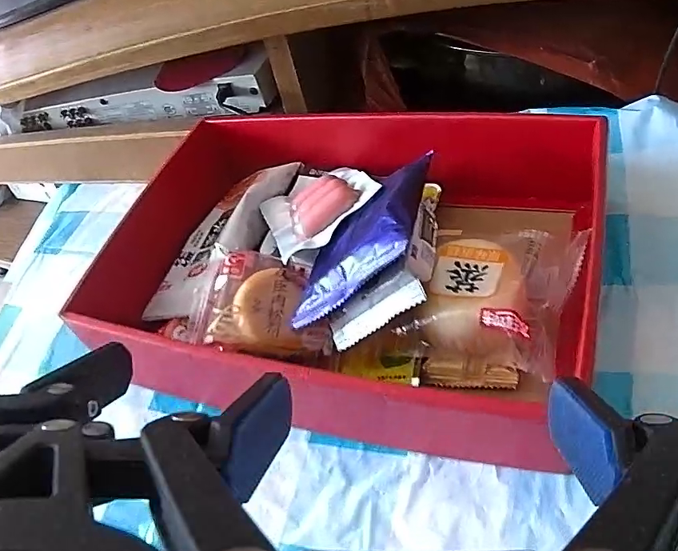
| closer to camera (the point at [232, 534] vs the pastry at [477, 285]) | the point at [232, 534] |
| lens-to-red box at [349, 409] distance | 261 millimetres |
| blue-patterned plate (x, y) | not in view |
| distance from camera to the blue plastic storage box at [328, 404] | no blue plastic storage box in view |
